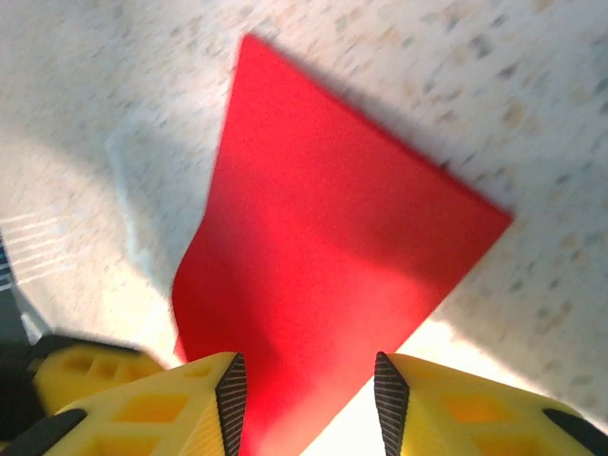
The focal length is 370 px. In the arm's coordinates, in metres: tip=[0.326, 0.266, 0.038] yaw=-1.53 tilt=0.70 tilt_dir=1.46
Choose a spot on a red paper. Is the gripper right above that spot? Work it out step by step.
Red paper: at (332, 238)
Going straight down, the gripper lands at: (374, 316)
Error right in the image ≈ -0.016 m
Error up in the image ≈ 0.022 m
Image right, in the arm's axes = (cos(yaw), sin(yaw)) = (cos(-1.53), sin(-1.53)) = (0.041, -0.999)
Image up, in the arm's axes = (-sin(yaw), cos(yaw)) = (0.999, 0.041)
Move = error right · image right + error up · image up = -0.016 · (0.041, -0.999) + 0.022 · (0.999, 0.041) = (0.021, 0.017) m
Target = tip + move = (0.326, 0.266) + (0.021, 0.017) = (0.347, 0.283) m
Distance to move = √(0.021² + 0.017²) = 0.027 m
Lined up (within 0.02 m)? 0.027 ≥ 0.02, so no
